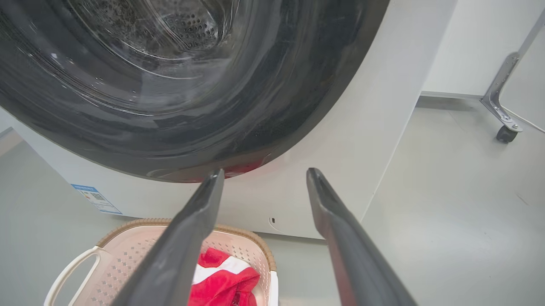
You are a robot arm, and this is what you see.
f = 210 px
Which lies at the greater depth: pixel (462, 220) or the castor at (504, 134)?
The castor at (504, 134).
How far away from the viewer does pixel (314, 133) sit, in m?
Estimated at 0.250 m.
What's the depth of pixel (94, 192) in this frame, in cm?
Approximately 40.1 cm.
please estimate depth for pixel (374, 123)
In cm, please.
Roughly 23.5 cm.
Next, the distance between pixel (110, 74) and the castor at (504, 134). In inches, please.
They're about 40.1 in apart.
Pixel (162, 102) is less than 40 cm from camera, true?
Yes
